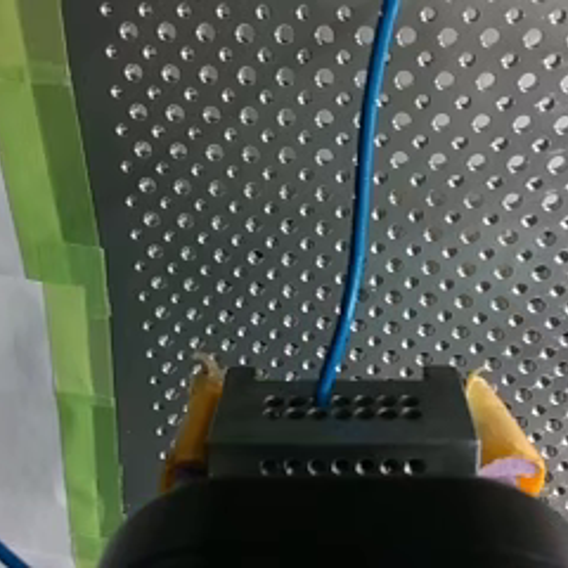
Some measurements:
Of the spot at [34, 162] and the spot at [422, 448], the spot at [422, 448] is higher.
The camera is 37 centimetres above the tabletop.
